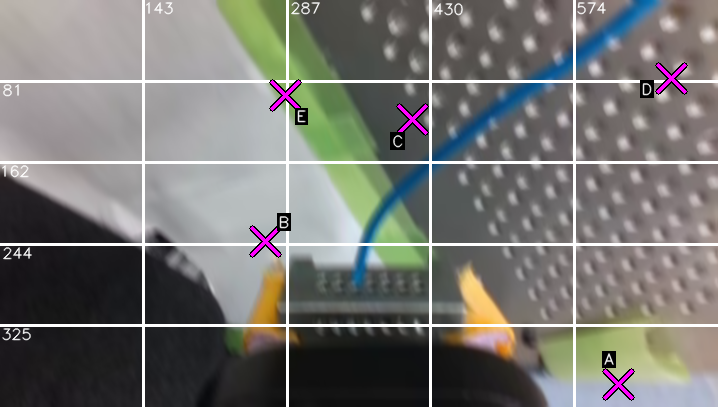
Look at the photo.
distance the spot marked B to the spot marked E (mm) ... 163
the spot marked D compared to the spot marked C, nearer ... spot marked D
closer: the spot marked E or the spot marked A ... spot marked E
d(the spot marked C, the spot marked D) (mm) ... 114
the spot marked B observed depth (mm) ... 417
